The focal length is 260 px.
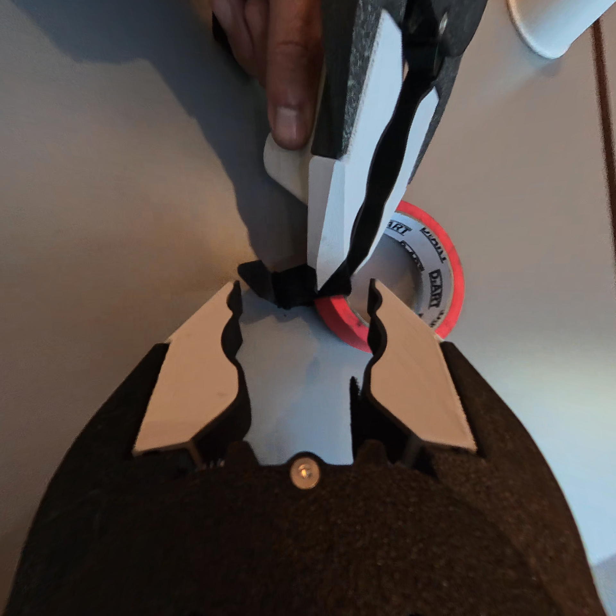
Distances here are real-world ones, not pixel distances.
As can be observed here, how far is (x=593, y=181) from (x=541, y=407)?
246 mm

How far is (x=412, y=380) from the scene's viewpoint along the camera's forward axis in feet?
0.250

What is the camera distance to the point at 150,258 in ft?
0.459

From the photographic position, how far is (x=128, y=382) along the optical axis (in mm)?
76

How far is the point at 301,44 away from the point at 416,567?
14.6cm

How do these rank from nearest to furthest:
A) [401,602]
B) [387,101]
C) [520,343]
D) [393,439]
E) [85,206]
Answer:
1. [401,602]
2. [393,439]
3. [387,101]
4. [85,206]
5. [520,343]

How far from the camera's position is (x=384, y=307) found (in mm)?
108

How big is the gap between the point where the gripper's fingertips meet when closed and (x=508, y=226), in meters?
0.200

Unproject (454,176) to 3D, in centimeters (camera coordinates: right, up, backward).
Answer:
(12.0, 10.8, -21.3)

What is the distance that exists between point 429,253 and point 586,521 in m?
0.281

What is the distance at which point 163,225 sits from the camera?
0.143m

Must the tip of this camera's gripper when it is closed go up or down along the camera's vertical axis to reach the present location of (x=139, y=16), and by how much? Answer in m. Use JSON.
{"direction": "up", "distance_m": 0.151}

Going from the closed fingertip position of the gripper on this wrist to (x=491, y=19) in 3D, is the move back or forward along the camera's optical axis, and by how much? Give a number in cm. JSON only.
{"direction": "forward", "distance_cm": 9.1}

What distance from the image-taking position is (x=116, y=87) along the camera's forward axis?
0.461 feet

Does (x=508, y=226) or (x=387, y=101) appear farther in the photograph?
(x=508, y=226)

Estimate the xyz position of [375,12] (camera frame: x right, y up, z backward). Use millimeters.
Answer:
(19, 84, -74)

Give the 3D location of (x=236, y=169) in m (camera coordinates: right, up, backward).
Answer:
(-0.044, 0.084, -0.158)

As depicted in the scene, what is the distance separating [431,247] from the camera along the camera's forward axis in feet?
0.569

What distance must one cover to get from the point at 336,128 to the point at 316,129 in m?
0.011

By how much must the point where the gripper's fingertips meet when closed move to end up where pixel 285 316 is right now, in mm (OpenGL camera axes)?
(-13, -21, -8)

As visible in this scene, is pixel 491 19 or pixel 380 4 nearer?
pixel 380 4

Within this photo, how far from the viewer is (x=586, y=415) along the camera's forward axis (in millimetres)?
239

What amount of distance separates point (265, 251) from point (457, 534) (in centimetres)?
14.6

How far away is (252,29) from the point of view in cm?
11.7

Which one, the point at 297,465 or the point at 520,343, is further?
the point at 520,343

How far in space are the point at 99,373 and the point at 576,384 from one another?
14.51 inches

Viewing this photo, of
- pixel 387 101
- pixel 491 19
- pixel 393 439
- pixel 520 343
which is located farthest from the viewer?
pixel 491 19
